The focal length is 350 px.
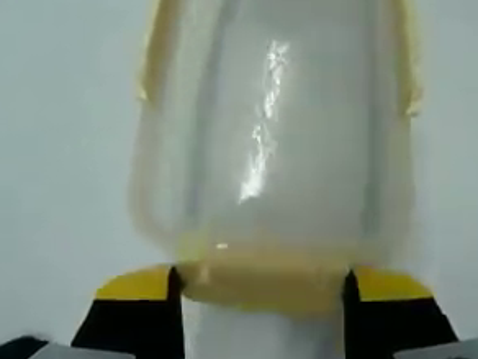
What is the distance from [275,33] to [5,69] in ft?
0.821

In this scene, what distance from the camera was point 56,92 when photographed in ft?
0.779

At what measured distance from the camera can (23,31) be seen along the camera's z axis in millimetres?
259

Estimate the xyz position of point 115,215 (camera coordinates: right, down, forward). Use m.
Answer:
(-0.078, 0.025, 0.213)

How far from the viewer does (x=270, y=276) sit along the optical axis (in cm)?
11.9

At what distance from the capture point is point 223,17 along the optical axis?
172 millimetres

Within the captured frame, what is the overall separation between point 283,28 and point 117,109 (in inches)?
4.94

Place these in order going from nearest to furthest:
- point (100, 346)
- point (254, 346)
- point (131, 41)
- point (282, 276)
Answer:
point (100, 346)
point (282, 276)
point (254, 346)
point (131, 41)

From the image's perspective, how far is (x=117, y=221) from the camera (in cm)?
21.2

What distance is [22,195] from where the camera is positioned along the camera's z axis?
22.9cm

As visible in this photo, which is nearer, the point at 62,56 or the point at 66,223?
the point at 66,223

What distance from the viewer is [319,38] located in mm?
165

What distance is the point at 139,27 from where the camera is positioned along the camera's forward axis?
0.232 m

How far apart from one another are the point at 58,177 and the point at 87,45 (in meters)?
0.104

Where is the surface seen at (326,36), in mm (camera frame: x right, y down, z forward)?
(45, -72, 164)

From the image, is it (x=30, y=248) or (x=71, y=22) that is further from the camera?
(x=71, y=22)

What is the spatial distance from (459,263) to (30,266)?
282 millimetres
